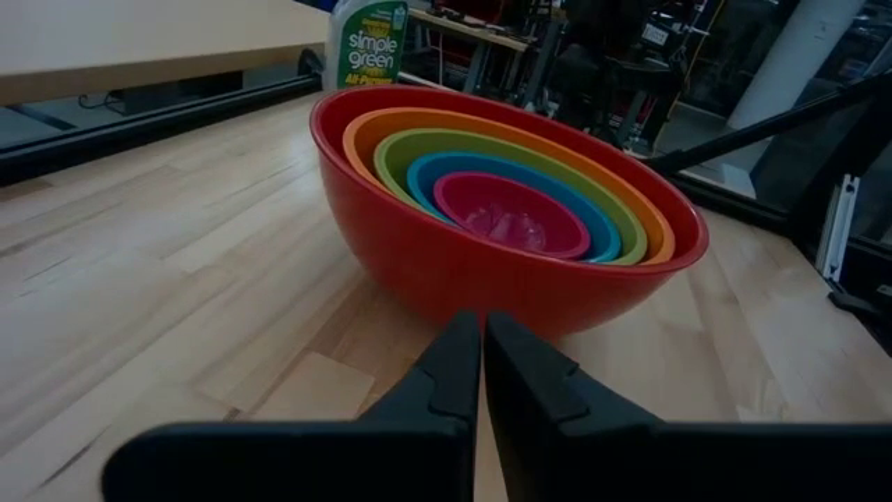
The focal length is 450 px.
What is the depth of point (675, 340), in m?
0.365
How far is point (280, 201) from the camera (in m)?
0.386
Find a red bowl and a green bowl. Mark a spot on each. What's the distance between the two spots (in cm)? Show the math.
Red bowl: pixel (450, 272), depth ≈ 21.7 cm
Green bowl: pixel (410, 144), depth ≈ 34.5 cm
Offset across the image ≈ 9.8 cm
Depth offset = 34.5 − 21.7 = 12.8 cm
Total distance = √(offset across the image² + depth offset²) = √(9.8² + 12.8²) = 16.1 cm
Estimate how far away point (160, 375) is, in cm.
22.3
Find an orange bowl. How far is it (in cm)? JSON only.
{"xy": [377, 124], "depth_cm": 32.8}
